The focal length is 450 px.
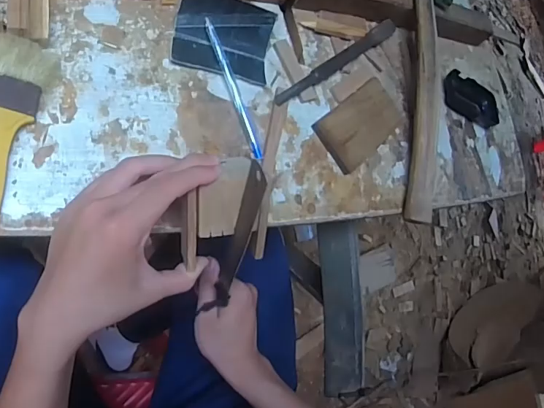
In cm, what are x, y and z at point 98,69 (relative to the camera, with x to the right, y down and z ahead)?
(-14.5, -11.6, 35.0)

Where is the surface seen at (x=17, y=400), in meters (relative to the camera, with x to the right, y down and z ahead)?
(-0.184, 0.164, 0.291)

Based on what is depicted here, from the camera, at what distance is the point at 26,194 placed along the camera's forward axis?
0.302m

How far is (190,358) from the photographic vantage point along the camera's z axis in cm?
56.7

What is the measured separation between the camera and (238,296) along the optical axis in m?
0.461

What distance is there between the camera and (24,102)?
299mm

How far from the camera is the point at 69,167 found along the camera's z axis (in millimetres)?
322

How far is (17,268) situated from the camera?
0.367 meters

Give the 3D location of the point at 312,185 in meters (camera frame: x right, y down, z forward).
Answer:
(0.040, -0.017, 0.433)

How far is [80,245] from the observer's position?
0.898ft

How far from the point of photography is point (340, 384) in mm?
531

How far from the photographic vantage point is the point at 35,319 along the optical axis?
0.279 metres
